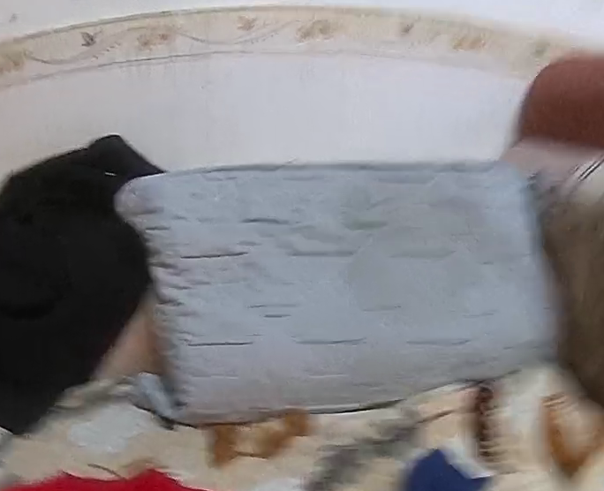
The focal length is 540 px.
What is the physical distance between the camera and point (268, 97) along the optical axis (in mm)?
1028

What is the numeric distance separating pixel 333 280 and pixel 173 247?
20.8 cm

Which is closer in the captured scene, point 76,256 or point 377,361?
point 377,361

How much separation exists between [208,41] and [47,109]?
13.16 inches

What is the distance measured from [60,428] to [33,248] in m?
0.30

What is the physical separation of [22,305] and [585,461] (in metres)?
0.74

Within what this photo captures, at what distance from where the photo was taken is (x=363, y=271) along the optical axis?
70.7 cm

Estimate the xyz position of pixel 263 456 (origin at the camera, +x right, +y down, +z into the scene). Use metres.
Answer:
(-0.042, 0.226, 0.554)

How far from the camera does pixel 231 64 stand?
100.7cm

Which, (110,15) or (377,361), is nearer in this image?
(377,361)

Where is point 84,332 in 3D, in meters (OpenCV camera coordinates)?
(-0.306, 0.110, 0.716)

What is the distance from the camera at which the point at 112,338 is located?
2.459 ft

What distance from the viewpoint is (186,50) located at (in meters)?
0.99

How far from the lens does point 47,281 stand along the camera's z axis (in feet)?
2.37

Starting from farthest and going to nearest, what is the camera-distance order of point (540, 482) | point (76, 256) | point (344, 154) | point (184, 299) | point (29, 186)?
point (344, 154) → point (29, 186) → point (76, 256) → point (184, 299) → point (540, 482)

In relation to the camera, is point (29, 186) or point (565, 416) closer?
point (565, 416)

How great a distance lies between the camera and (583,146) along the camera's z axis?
83.0 cm

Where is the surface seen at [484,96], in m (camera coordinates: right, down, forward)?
(0.372, -0.331, 1.075)

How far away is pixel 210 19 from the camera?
3.226 ft

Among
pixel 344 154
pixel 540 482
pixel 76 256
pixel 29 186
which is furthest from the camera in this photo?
pixel 344 154

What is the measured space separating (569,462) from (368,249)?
37.0 centimetres

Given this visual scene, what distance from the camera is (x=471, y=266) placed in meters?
0.74

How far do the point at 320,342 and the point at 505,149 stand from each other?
2.300ft
